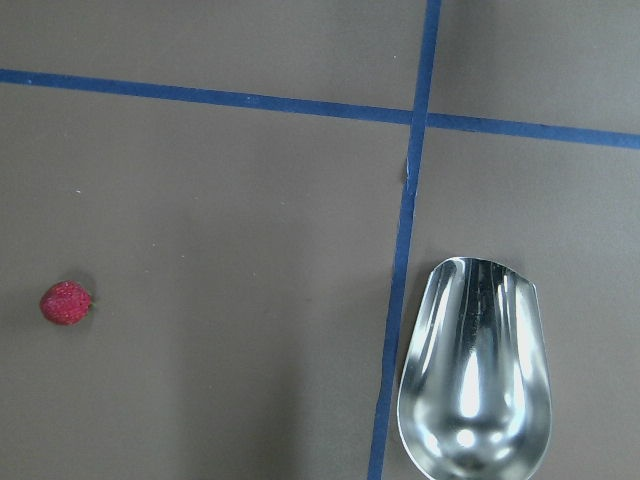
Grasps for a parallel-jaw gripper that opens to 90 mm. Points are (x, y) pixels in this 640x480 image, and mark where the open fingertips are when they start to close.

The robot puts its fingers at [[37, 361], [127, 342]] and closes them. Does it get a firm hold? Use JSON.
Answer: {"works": false, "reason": "misses"}

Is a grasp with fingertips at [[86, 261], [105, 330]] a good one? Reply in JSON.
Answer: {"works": false, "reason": "slips"}

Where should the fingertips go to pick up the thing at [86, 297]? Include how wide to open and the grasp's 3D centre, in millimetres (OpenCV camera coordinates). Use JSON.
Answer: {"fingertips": [[64, 267], [83, 336]], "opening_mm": 52, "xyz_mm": [-179, 46, 334]}

